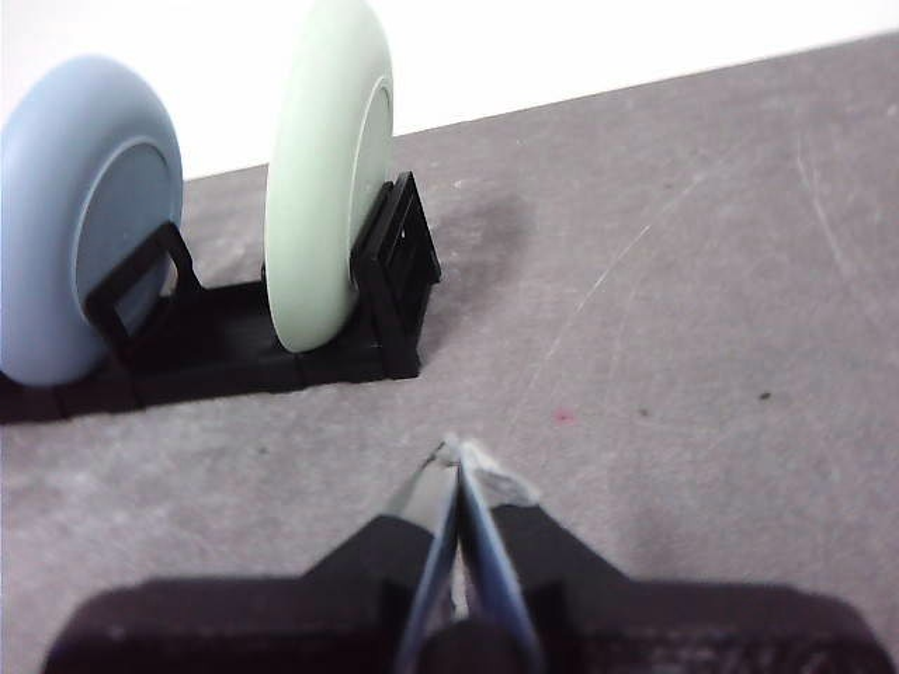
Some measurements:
The range from the camera to the plate at (92, 157) is 332 mm.
Aiming the tool tip at the plate at (92, 157) without moving forward requires 192 mm left and 39 mm up.
